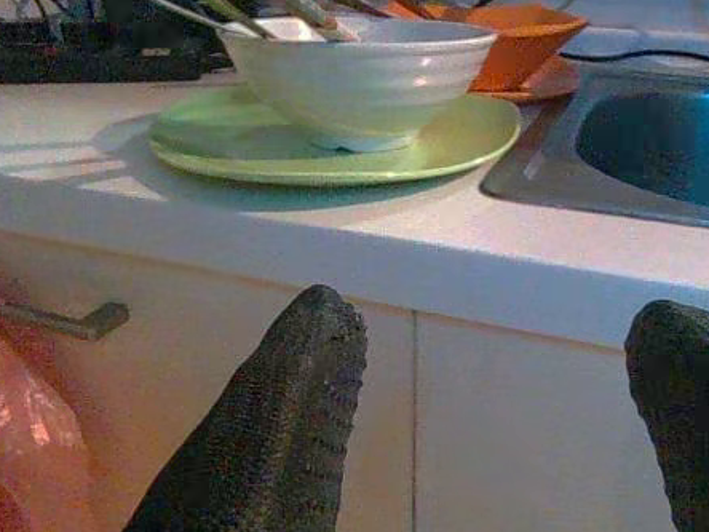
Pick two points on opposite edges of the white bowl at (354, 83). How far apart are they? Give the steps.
True size ≈ 12.5 cm
Edge pixels: (244, 77), (467, 90)
Apparent size = √((467 - 244)² + (90 - 77)²) = 223 px
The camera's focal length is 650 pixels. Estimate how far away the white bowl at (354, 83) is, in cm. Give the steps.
Distance from the camera = focal length · true size / apparent size = 650 · 12.5 / 223 = 36.4 cm
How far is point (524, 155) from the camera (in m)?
0.405
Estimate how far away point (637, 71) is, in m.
0.682
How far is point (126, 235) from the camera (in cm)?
34.8
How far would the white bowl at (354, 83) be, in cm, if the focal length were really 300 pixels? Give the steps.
Distance from the camera = focal length · true size / apparent size = 300 · 12.5 / 223 = 16.8 cm
